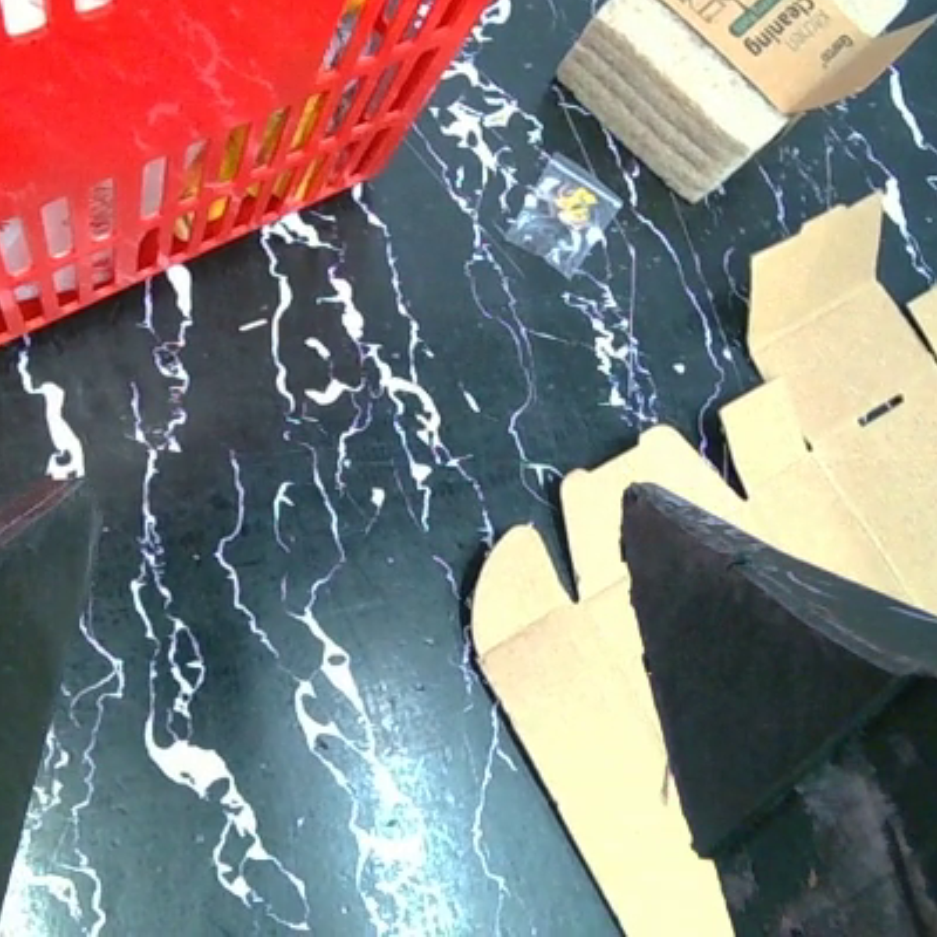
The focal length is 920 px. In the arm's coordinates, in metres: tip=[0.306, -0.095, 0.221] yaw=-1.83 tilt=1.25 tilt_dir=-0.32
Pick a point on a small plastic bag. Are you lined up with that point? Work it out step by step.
Small plastic bag: at (565, 211)
Where the gripper would land if lowered straight down: (254, 638)
Offset right in the image ≈ 0.133 m
Offset up in the image ≈ 0.194 m
Image right, in the arm's axes = (cos(yaw), sin(yaw)) = (cos(-1.83), sin(-1.83)) = (-0.256, -0.967)
Image up, in the arm's axes = (-sin(yaw), cos(yaw)) = (0.967, -0.256)
Move = offset right * image right + offset up * image up = 0.133 * (-0.256, -0.967) + 0.194 * (0.967, -0.256) = (0.154, -0.178) m
Target = tip + move = (0.306, -0.095) + (0.154, -0.178) = (0.460, -0.273) m
Distance to move = sqrt(0.154^2 + (-0.178)^2) = 0.235 m
Lined up (within 0.02 m)? 0.235 >= 0.02, so no
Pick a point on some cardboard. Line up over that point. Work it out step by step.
Cardboard: at (795, 45)
Where the gripper would land if lowered straight down: (254, 638)
Offset right in the image ≈ 0.237 m
Offset up in the image ≈ 0.272 m
Image right, in the arm's axes = (cos(yaw), sin(yaw)) = (cos(-1.83), sin(-1.83)) = (-0.256, -0.967)
Image up, in the arm's axes = (-sin(yaw), cos(yaw)) = (0.967, -0.256)
Move = offset right * image right + offset up * image up = 0.237 * (-0.256, -0.967) + 0.272 * (0.967, -0.256) = (0.202, -0.299) m
Target = tip + move = (0.306, -0.095) + (0.202, -0.299) = (0.508, -0.394) m
Distance to move = sqrt(0.202^2 + (-0.299)^2) = 0.361 m
Lined up to begin with (within 0.02 m)? 0.361 >= 0.02, so no
